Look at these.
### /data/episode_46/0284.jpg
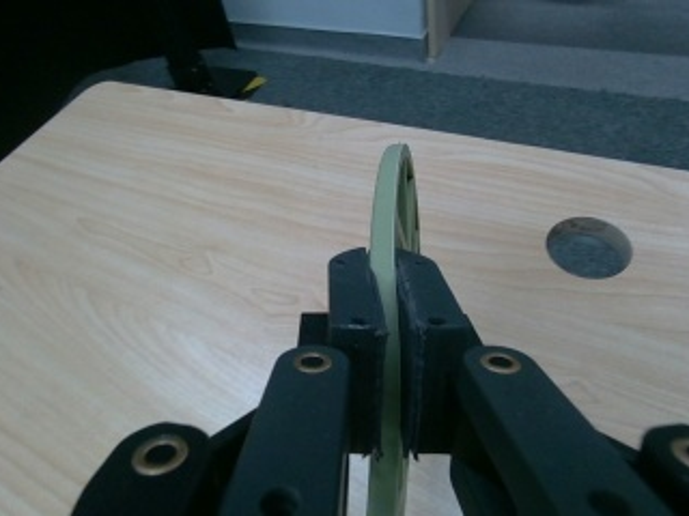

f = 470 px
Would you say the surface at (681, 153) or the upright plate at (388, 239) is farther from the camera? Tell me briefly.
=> The surface at (681, 153), it's more distant.
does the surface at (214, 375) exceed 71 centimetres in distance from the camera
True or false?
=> false
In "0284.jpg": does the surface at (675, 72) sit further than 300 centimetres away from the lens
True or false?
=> false
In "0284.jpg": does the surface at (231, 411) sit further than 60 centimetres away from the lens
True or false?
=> false
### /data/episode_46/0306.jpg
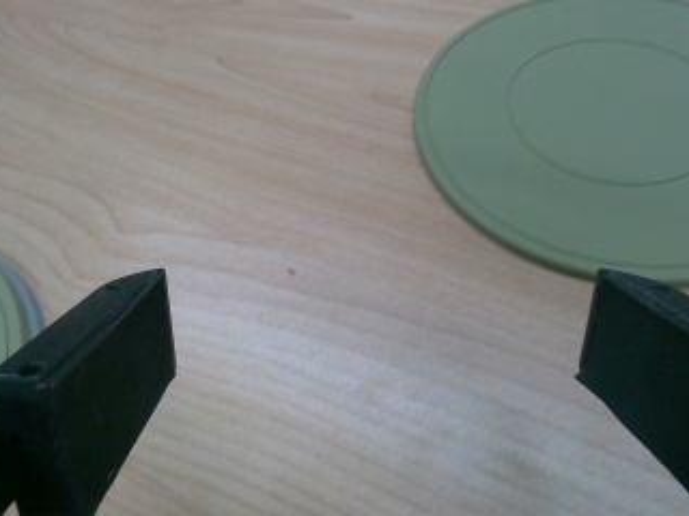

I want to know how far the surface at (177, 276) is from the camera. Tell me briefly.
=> 18.4 centimetres, roughly.
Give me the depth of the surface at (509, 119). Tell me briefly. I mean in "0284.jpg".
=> About 129.7 centimetres from the camera.
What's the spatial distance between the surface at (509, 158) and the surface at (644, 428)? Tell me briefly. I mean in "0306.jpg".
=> I'd say 12.8 centimetres.
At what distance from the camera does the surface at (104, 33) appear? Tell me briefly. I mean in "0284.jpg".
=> Roughly 134.6 centimetres from the viewpoint.
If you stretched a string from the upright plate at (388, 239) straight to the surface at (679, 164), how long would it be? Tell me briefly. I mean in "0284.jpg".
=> About 128.0 centimetres apart.
